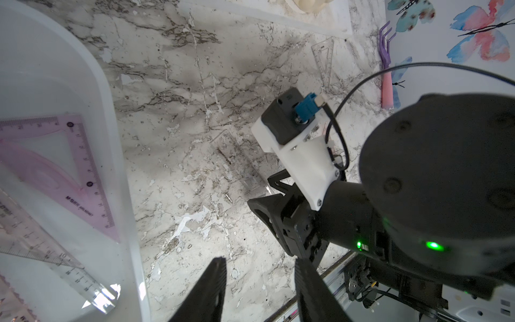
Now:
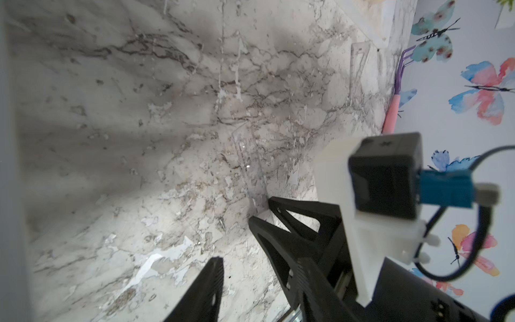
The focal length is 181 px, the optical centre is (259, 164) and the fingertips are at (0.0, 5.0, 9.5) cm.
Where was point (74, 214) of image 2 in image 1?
[140, 191]
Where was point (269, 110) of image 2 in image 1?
[246, 114]
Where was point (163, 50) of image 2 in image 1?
[169, 98]
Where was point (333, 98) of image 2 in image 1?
[305, 91]
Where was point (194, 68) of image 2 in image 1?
[188, 102]
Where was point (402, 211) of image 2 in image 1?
[296, 131]
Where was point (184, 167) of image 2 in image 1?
[193, 160]
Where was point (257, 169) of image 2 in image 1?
[247, 157]
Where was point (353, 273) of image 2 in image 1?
[301, 195]
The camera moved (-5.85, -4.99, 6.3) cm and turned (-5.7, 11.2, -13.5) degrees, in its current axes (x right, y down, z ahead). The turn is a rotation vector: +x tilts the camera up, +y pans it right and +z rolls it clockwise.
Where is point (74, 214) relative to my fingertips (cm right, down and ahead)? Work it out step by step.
Same point in image 1: (140, 191)
Lens distortion: small
Corrected for the turn = (140, 191) rotated by (5.7, -11.2, 13.5) degrees = (80, 138)
Parallax in y = 138 - 214 = -76 px
Pixels from centre = 138 - 164 = -26 px
Depth = (focal length * move down - pixels from centre * move ahead) / parallax = (181 * (-4.99) - (-26) * 6.3) / (-76) = (-903.19 - (-163.8)) / (-76) = -739.39 / (-76) = 9.7 cm
Right of the camera ~ -10.0 cm
Down from the camera ~ 2.5 cm
Offset = (right, down, depth) - fingertips = (-10.0, 2.5, 9.7) - (0.0, 5.0, 9.5) = (-10.0, -2.5, 0.2) cm
Between the fingers? no
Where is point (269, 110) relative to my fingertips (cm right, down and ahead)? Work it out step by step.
Same point in image 1: (246, 114)
Lens distortion: small
Corrected for the turn = (246, 114) rotated by (5.7, -11.2, 13.5) degrees = (224, 86)
Parallax in x = 224 - 269 = -45 px
Pixels from centre = 224 - 259 = -35 px
Depth = (focal length * move right - pixels from centre * move ahead) / parallax = (181 * (-5.85) - (-35) * 6.3) / (-45) = (-1058.85 - (-220.5)) / (-45) = -838.35 / (-45) = 18.6 cm
Right of the camera ~ 1.0 cm
Down from the camera ~ -5.2 cm
Offset = (right, down, depth) - fingertips = (1.0, -5.2, 18.6) - (0.0, 5.0, 9.5) = (1.0, -10.2, 9.1) cm
Between the fingers? no
